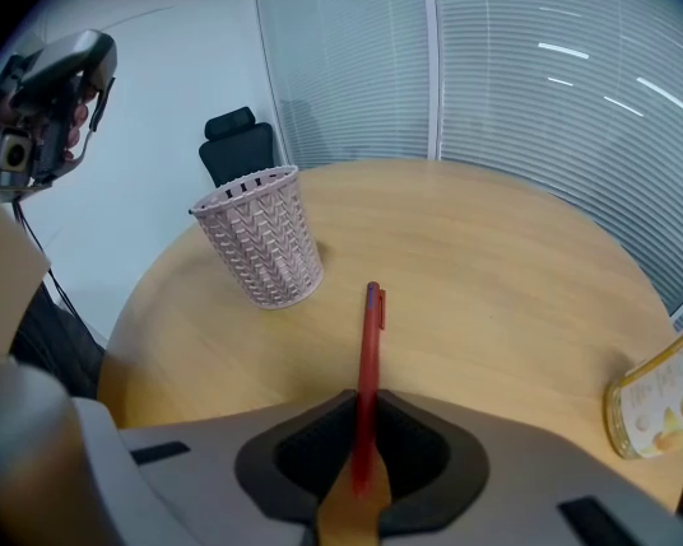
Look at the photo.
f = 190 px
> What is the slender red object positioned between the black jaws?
A pen.
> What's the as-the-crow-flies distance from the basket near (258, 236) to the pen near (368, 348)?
4.0 in.
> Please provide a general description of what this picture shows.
A gripper holds a red pen above a round wooden table on which a pale pinkish woven basket and a jar stand, with an office chair and closed blinds in the background.
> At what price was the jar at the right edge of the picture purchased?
The purchase price of the jar cannot be determined from the photo.
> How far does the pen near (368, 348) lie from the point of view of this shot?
4.5 in.
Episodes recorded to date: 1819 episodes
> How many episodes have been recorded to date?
A total of 1819 episodes have been recorded to date.
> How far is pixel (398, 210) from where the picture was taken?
11.1 in.
